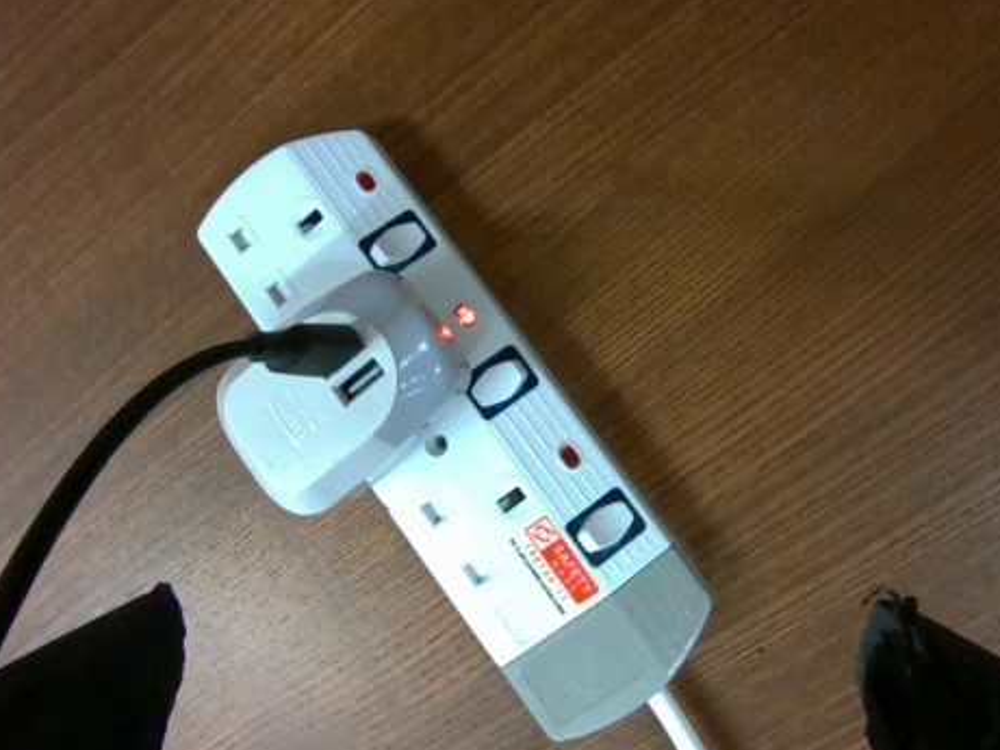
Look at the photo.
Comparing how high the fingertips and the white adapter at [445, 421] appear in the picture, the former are lower.
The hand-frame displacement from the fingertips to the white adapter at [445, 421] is 2.4 centimeters left, 3.2 centimeters down and 11.9 centimeters forward.
